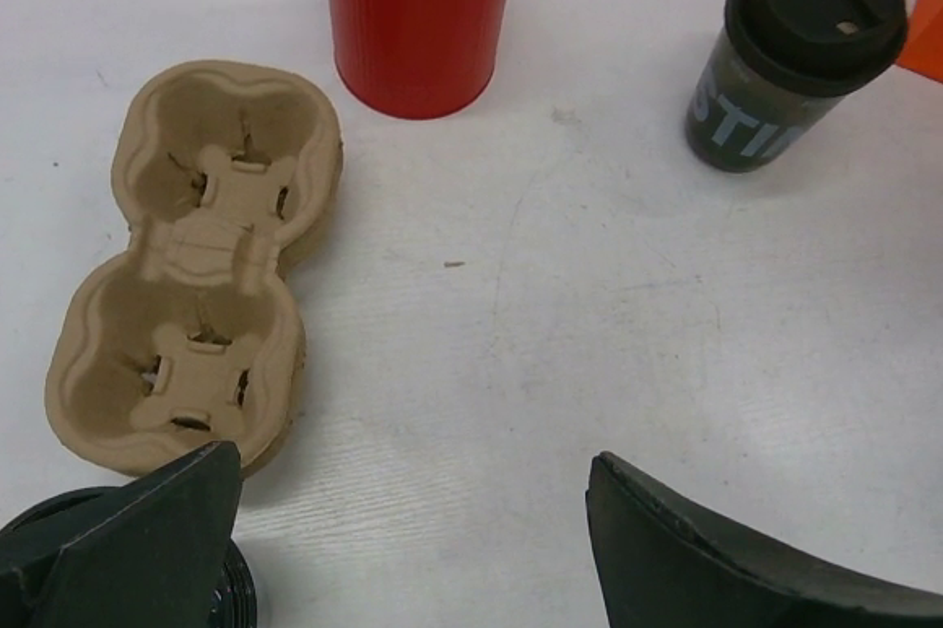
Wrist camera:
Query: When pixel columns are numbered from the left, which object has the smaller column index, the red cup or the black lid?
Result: The red cup
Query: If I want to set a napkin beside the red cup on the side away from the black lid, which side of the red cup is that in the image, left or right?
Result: Left
